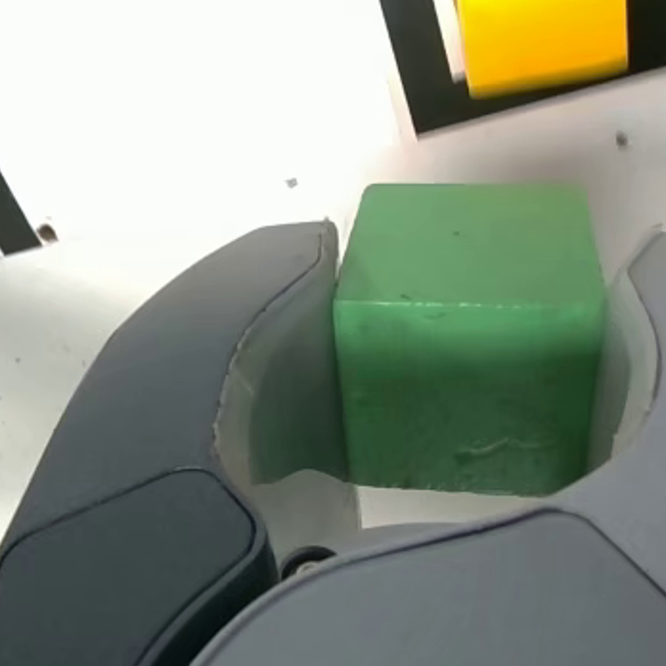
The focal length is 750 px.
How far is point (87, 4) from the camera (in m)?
0.273
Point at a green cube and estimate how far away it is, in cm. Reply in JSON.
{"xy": [471, 376], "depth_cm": 11.1}
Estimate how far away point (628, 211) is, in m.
0.290
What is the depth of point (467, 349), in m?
0.109
